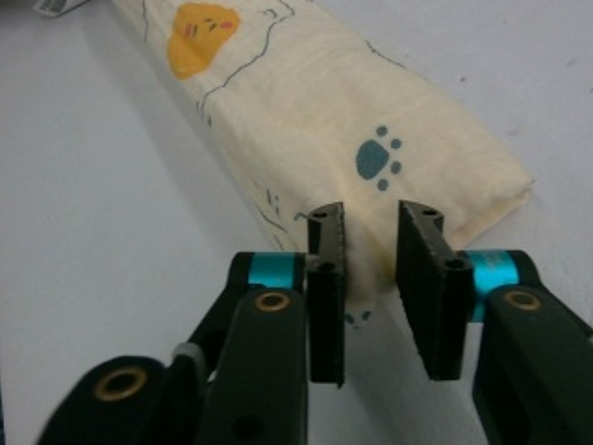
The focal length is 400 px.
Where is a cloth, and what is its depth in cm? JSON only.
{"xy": [336, 128], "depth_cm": 14.1}
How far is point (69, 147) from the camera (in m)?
0.195
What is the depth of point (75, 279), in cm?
15.1
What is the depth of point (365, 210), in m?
0.116
